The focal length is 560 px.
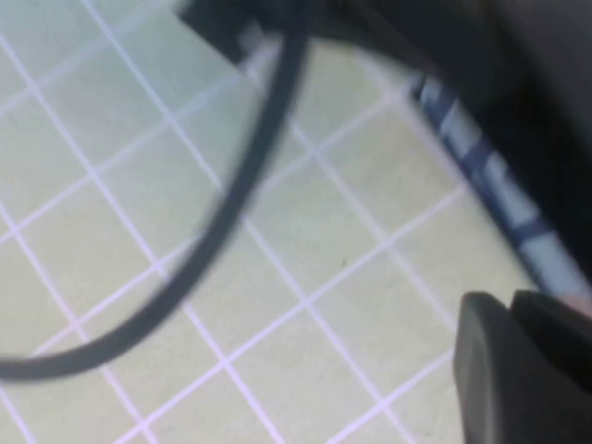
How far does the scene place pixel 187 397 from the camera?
8.80 inches

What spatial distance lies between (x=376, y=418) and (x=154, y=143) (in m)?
0.14

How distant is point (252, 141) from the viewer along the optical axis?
0.23 meters

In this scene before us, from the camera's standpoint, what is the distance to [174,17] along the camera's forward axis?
9.68 inches

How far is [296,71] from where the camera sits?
237 mm

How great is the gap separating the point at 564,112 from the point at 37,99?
0.21 m

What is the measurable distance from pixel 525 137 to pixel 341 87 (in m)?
0.08

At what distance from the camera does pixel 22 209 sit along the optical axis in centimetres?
24.1

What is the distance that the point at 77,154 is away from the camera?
9.51 inches

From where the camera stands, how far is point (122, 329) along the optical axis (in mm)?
229

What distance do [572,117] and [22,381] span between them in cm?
23.0

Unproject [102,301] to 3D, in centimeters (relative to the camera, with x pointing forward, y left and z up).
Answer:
(23.2, 7.9, -2.8)

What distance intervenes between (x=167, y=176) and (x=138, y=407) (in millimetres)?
95

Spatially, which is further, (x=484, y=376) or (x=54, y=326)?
(x=54, y=326)

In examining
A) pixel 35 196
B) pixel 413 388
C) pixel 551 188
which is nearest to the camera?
pixel 551 188

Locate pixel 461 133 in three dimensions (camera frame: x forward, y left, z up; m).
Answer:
(0.212, -0.063, 0.038)

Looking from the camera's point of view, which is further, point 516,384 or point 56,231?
point 56,231

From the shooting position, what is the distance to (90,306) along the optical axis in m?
0.23

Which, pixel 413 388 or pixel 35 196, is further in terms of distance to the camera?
pixel 35 196

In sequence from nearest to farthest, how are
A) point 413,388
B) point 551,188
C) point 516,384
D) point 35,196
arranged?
point 516,384
point 551,188
point 413,388
point 35,196

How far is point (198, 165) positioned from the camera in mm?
236

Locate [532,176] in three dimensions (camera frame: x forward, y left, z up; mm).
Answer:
(189, -80, 19)

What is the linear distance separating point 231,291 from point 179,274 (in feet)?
0.07
